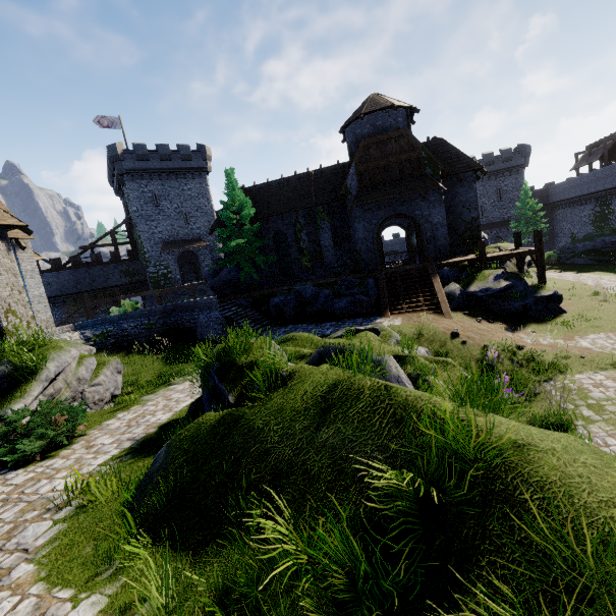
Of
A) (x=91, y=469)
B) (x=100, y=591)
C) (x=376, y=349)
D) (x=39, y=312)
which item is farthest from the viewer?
(x=39, y=312)

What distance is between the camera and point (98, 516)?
4.75 metres

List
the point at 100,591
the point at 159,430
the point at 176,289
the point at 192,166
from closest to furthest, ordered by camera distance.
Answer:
the point at 100,591, the point at 159,430, the point at 176,289, the point at 192,166

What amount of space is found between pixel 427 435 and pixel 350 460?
902mm

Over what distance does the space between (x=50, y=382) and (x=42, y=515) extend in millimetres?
5392

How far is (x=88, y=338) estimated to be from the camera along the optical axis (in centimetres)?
1891

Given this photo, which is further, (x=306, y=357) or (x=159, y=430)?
(x=306, y=357)

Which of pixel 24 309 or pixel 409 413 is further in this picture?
pixel 24 309

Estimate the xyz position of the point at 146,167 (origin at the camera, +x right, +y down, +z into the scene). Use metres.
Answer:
(-19.33, -16.80, 38.48)

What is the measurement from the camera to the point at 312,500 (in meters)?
3.44

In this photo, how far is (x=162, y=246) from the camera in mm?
39760

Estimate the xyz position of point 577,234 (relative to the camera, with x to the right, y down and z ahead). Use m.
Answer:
(38.52, -10.53, 46.62)

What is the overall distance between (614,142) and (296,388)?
54202 millimetres

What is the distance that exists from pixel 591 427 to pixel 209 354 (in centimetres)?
1035

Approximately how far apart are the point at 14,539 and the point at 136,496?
1.66 metres

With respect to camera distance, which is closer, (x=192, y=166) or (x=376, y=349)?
(x=376, y=349)

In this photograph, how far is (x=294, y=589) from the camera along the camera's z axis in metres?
3.01

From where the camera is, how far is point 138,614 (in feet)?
9.74

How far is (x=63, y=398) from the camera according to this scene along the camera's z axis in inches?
367

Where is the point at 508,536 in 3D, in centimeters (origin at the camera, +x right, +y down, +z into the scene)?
(166, 189, 274)

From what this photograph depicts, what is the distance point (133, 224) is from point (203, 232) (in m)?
8.08

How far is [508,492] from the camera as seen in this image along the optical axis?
2.97 m

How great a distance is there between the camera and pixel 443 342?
14347 mm
